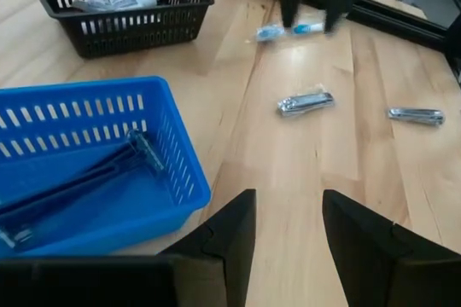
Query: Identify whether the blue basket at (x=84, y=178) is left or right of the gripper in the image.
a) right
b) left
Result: b
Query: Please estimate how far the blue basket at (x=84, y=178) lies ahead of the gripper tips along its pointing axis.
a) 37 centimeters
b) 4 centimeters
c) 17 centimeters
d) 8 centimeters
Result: d
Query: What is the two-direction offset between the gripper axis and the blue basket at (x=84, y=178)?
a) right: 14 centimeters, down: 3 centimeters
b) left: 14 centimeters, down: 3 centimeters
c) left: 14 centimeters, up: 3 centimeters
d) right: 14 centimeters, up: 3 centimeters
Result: b
